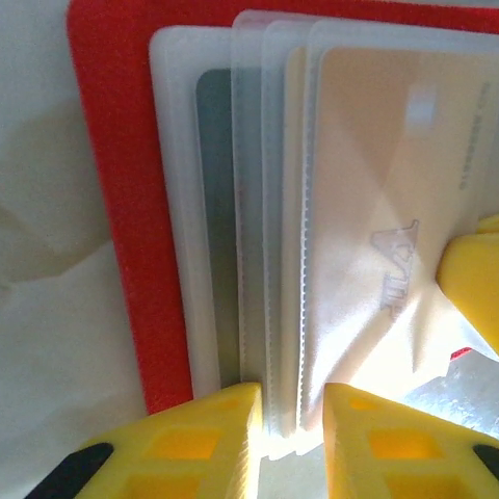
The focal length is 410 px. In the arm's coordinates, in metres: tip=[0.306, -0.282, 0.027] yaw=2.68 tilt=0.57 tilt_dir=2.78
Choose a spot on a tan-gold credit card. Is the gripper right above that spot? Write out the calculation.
Tan-gold credit card: pixel (400, 166)
Where the gripper would land: (292, 402)
Offset right in the picture ≈ 0.025 m
Offset up in the picture ≈ 0.051 m
Picture right, in the arm's axes = (cos(yaw), sin(yaw)) = (cos(2.68), sin(2.68)) = (-0.895, 0.445)
Picture up, in the arm's axes = (-sin(yaw), cos(yaw)) = (-0.445, -0.895)
Move = offset right × picture right + offset up × picture up = 0.025 × (-0.895, 0.445) + 0.051 × (-0.445, -0.895) = (-0.045, -0.035) m
Goal = tip + move = (0.306, -0.282) + (-0.045, -0.035) = (0.261, -0.317) m
Distance to move = √((-0.045)² + (-0.035)²) = 0.057 m
Lined up (within 0.02 m)? 0.057 ≥ 0.02, so no
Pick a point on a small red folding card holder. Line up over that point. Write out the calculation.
Small red folding card holder: pixel (120, 208)
Where the gripper would land: (292, 402)
Offset right in the picture ≈ -0.029 m
Offset up in the picture ≈ 0.049 m
Picture right, in the arm's axes = (cos(yaw), sin(yaw)) = (cos(2.68), sin(2.68)) = (-0.895, 0.445)
Picture up, in the arm's axes = (-sin(yaw), cos(yaw)) = (-0.445, -0.895)
Move = offset right × picture right + offset up × picture up = -0.029 × (-0.895, 0.445) + 0.049 × (-0.445, -0.895) = (0.004, -0.057) m
Goal = tip + move = (0.306, -0.282) + (0.004, -0.057) = (0.310, -0.339) m
Distance to move = √(0.004² + (-0.057)²) = 0.057 m
Lined up before the move (within 0.02 m)? 0.057 ≥ 0.02, so no
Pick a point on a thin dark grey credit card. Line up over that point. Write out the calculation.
Thin dark grey credit card: pixel (216, 208)
Where the gripper would land: (292, 402)
Offset right in the picture ≈ -0.015 m
Offset up in the picture ≈ 0.047 m
Picture right, in the arm's axes = (cos(yaw), sin(yaw)) = (cos(2.68), sin(2.68)) = (-0.895, 0.445)
Picture up, in the arm's axes = (-sin(yaw), cos(yaw)) = (-0.445, -0.895)
Move = offset right × picture right + offset up × picture up = -0.015 × (-0.895, 0.445) + 0.047 × (-0.445, -0.895) = (-0.007, -0.049) m
Goal = tip + move = (0.306, -0.282) + (-0.007, -0.049) = (0.299, -0.331) m
Distance to move = √((-0.007)² + (-0.049)²) = 0.049 m
Lined up before the move (within 0.02 m)? 0.049 ≥ 0.02, so no
